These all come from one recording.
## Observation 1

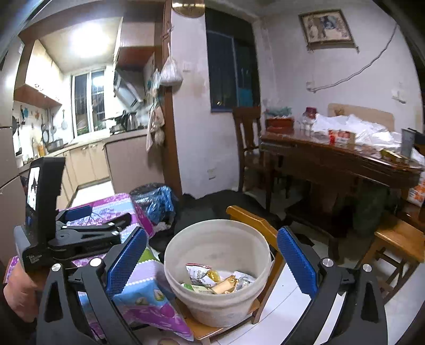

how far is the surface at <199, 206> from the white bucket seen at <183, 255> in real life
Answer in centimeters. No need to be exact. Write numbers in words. Eighty-three centimetres.
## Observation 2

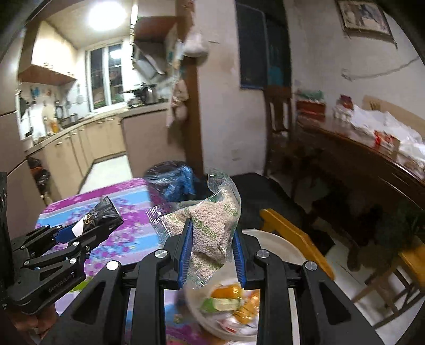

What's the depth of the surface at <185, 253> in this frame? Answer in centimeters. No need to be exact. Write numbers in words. Nine centimetres.
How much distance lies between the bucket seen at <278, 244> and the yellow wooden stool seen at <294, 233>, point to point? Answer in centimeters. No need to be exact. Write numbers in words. Five centimetres.
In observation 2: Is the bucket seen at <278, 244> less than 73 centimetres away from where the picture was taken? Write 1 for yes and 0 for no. 1
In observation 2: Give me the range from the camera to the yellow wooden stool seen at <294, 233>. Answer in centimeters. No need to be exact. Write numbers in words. Thirty-four centimetres.
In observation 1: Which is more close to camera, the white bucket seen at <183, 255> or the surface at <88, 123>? The white bucket seen at <183, 255>.
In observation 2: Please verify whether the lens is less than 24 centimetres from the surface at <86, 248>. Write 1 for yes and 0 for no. 1
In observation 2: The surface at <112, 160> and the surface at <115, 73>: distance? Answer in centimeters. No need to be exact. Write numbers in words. One hundred seventy-four centimetres.
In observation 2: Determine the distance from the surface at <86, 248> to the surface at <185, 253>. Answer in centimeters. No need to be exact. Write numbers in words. Twelve centimetres.
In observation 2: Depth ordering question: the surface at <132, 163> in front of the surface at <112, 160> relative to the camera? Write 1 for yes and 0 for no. 1
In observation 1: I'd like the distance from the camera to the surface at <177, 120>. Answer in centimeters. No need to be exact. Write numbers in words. One hundred nineteen centimetres.
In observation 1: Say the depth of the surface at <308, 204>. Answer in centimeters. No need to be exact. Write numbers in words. One hundred seven centimetres.
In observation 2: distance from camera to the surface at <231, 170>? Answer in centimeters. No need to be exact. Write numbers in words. One hundred forty-five centimetres.
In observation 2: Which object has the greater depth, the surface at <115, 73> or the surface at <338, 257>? The surface at <115, 73>.
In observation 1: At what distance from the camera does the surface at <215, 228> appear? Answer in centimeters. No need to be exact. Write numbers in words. Forty-five centimetres.
